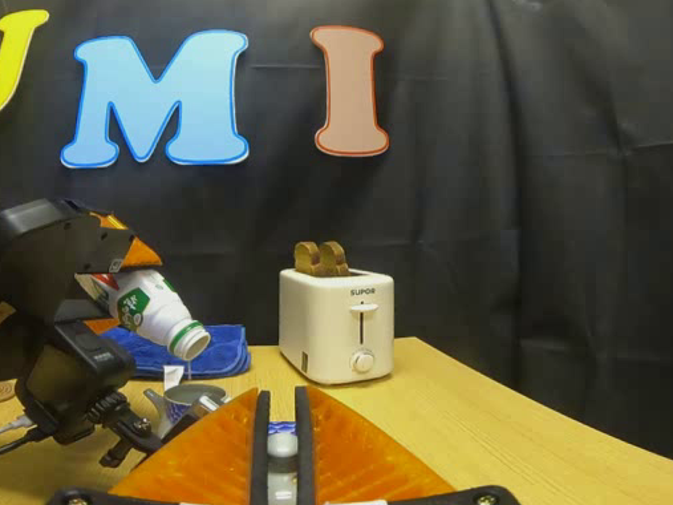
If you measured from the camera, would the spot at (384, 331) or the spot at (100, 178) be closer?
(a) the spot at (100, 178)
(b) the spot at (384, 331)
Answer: (b) the spot at (384, 331)
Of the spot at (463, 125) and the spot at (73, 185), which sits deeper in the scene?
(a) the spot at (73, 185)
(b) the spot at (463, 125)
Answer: (b) the spot at (463, 125)
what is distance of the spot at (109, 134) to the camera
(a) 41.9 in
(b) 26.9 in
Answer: (b) 26.9 in
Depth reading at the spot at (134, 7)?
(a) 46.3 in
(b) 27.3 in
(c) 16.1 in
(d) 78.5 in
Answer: (b) 27.3 in
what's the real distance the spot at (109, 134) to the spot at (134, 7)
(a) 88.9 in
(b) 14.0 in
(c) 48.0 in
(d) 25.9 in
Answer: (b) 14.0 in
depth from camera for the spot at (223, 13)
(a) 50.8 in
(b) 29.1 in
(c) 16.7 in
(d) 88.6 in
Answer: (b) 29.1 in
